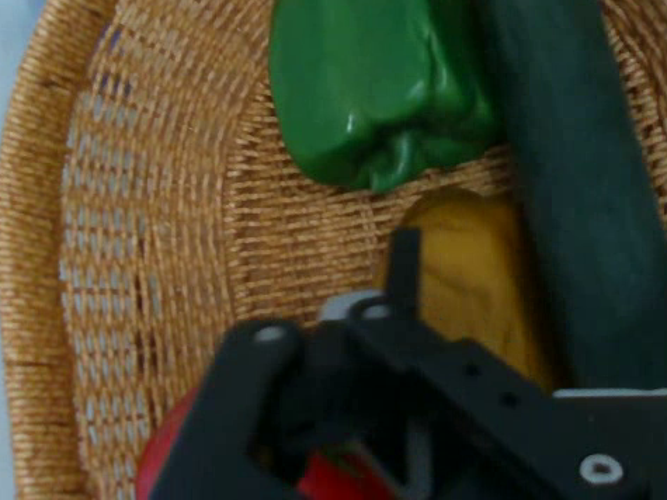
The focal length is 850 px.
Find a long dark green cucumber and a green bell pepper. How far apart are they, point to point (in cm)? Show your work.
Long dark green cucumber: at (580, 149), depth ≈ 23.1 cm
Green bell pepper: at (372, 84), depth ≈ 26.8 cm
Gap in the image plane ≈ 6.3 cm
Depth gap = 26.8 - 23.1 = 3.7 cm
Total distance = √(gap in the image plane² + depth gap²) = √(6.3² + 3.7²) = 7.3 cm
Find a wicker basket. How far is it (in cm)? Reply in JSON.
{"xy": [132, 179], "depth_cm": 32.2}
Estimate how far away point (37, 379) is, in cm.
28.0
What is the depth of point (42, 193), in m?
0.296
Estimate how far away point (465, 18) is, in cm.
28.1
